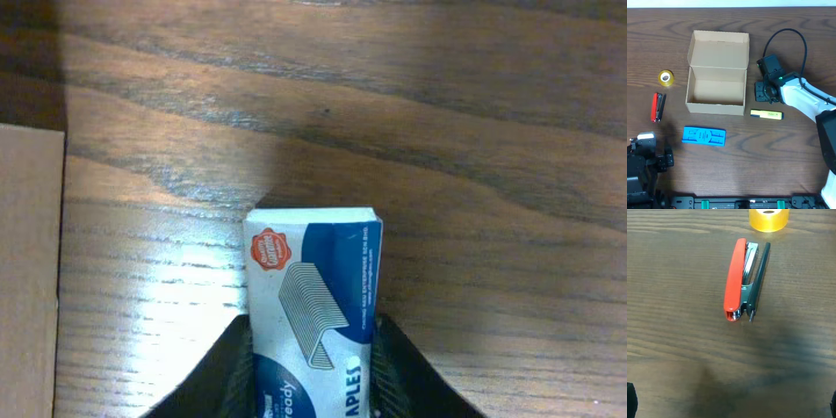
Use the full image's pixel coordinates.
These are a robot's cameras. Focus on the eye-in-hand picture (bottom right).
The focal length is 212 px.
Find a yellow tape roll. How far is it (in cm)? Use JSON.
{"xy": [769, 217], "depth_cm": 25.8}
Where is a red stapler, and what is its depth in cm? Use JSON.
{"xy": [743, 281], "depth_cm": 21.3}
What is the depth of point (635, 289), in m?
0.249
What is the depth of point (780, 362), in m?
0.187
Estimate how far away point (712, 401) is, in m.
0.176
